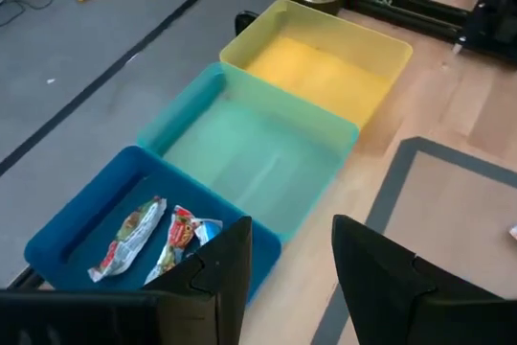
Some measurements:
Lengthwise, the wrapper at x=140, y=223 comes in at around 12 cm.
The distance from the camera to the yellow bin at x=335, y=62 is 56 cm.
